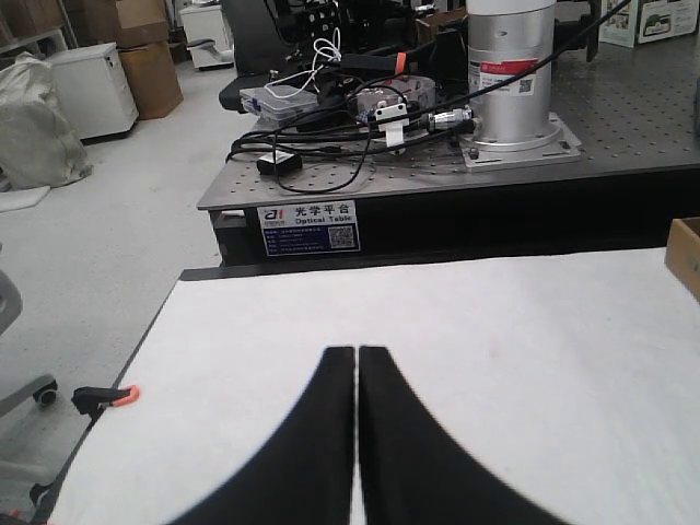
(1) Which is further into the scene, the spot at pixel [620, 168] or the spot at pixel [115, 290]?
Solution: The spot at pixel [115, 290].
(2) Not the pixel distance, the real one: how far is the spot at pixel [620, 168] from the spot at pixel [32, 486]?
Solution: ~1.34m.
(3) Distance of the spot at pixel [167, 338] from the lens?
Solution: ~0.52m.
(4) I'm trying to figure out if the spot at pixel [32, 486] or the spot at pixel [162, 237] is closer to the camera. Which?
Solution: The spot at pixel [32, 486].
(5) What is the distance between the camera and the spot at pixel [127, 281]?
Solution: ~2.02m.
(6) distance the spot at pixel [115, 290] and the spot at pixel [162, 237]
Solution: ~0.38m.
